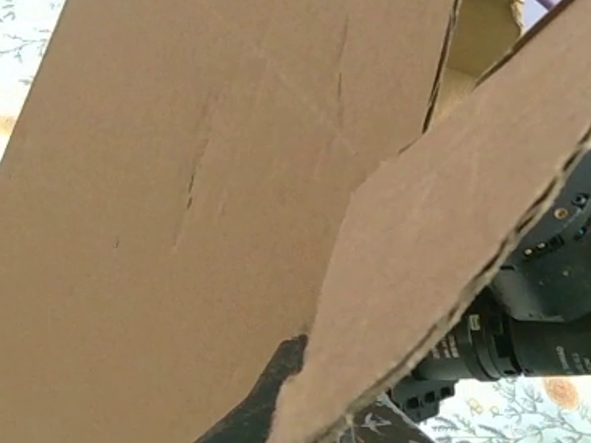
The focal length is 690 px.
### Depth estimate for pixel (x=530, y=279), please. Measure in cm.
24.8 cm

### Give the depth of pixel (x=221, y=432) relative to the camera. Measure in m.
0.092 m

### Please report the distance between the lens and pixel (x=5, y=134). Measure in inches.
21.9 in

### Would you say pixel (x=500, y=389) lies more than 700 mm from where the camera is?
no

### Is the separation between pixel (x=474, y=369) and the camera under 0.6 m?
yes

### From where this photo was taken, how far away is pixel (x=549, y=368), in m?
0.292 m

